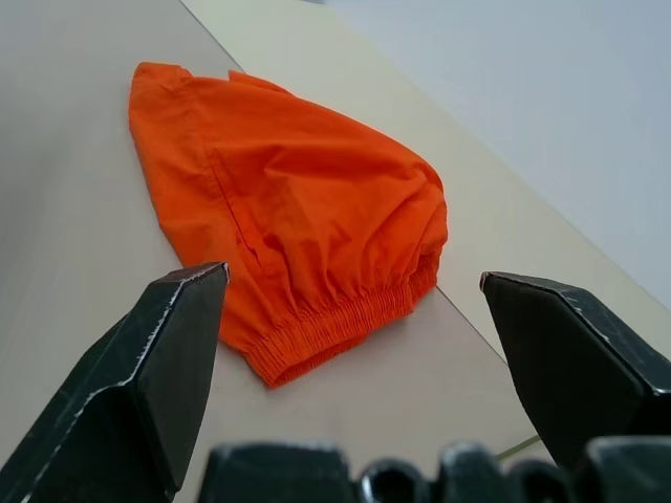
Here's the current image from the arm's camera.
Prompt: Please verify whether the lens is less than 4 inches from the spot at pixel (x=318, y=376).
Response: No

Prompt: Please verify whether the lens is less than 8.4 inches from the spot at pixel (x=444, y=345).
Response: No

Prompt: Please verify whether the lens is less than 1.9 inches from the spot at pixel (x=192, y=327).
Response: No

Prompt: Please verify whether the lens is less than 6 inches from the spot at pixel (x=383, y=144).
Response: No

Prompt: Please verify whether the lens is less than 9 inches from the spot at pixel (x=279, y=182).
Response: No

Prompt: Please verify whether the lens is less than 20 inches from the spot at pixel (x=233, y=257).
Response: Yes

